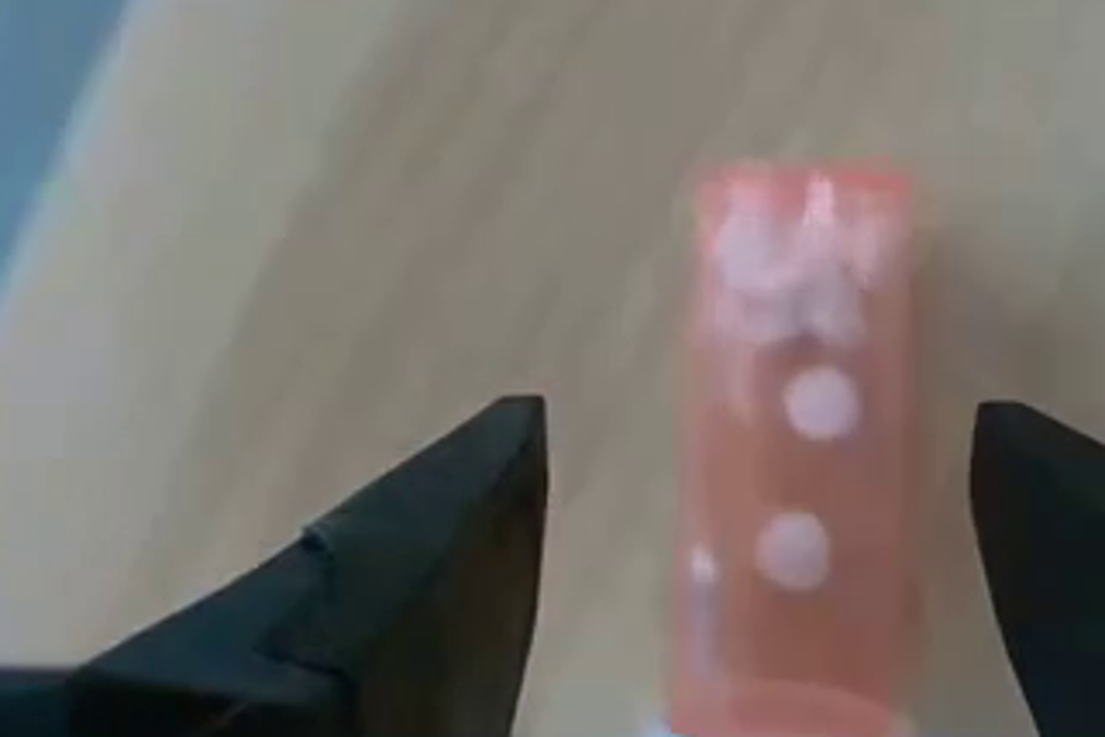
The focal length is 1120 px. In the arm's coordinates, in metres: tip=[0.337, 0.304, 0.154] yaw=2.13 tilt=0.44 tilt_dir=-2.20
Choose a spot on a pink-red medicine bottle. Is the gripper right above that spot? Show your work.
Pink-red medicine bottle: pixel (793, 494)
Going straight down, the gripper lands at: (788, 447)
Gap right in the image ~ 0.001 m
Gap up in the image ~ -0.004 m
Image right, in the arm's axes = (cos(yaw), sin(yaw)) = (cos(2.13), sin(2.13)) = (-0.531, 0.848)
Image up, in the arm's axes = (-sin(yaw), cos(yaw)) = (-0.848, -0.531)
Move = gap right * image right + gap up * image up = 0.001 * (-0.531, 0.848) + (-0.004) * (-0.848, -0.531) = (0.003, 0.003) m
New position = tip + move = (0.337, 0.304) + (0.003, 0.003) = (0.340, 0.307) m
Distance to move = sqrt(0.003**2 + 0.003**2) = 0.004 m
Lined up (within 0.02 m)? 0.004 < 0.02, so yes
